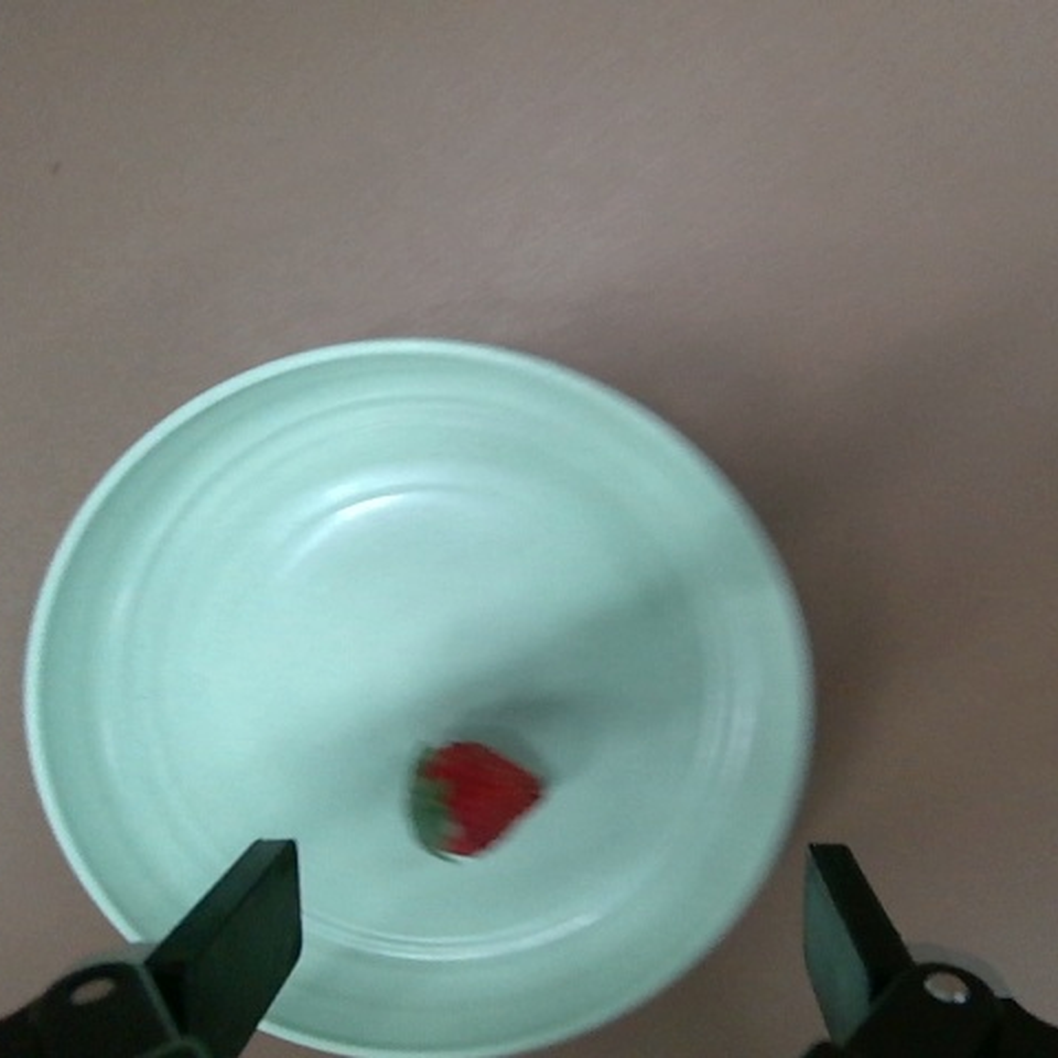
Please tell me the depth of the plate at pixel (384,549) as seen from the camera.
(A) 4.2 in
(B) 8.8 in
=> B
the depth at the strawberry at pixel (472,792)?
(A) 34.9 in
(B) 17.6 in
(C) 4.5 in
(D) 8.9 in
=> D
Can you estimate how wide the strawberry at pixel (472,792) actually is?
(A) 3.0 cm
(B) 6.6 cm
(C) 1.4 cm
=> A
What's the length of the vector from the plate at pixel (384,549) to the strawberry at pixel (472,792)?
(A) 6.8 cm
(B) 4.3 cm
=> A
